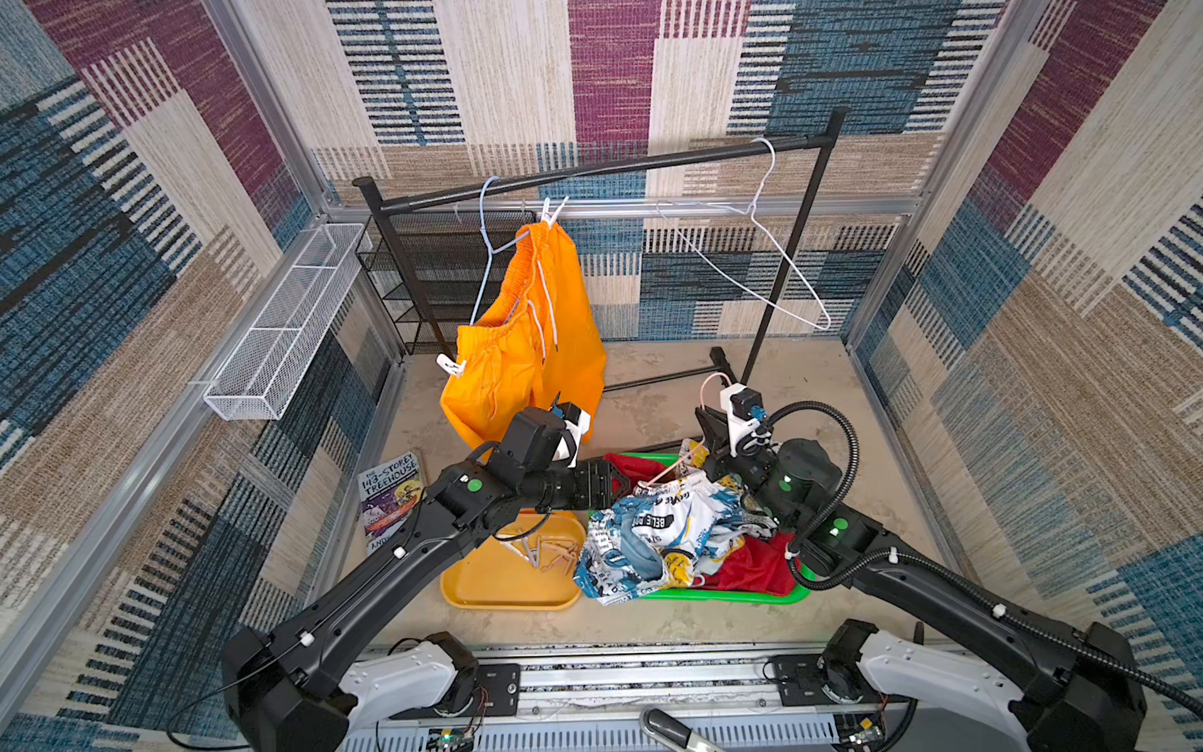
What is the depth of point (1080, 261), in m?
0.654
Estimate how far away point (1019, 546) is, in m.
0.774
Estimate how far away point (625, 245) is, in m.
1.060
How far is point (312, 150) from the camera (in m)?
0.873
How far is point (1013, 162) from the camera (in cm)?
76.1
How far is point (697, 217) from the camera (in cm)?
101.0
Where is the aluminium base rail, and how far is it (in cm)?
(737, 700), 74.2 cm
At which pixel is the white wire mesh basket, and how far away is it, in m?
(262, 375), 0.721 m
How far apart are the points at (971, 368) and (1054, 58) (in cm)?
47.5
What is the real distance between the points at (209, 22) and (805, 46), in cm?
90.1
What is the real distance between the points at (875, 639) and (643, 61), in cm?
93.1
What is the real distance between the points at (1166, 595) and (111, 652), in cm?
123.6
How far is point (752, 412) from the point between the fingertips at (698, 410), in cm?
14.4
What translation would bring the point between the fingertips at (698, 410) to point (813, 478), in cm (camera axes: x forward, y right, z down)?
-19.8, 8.8, 6.7
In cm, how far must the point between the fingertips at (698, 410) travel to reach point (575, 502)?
23.3
